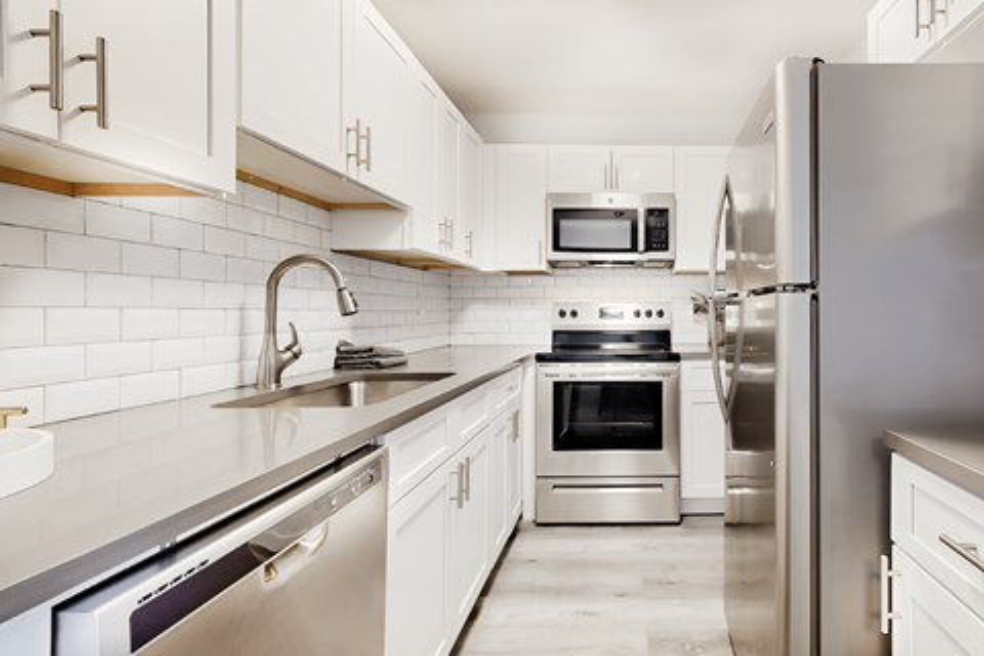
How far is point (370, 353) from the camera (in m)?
2.297
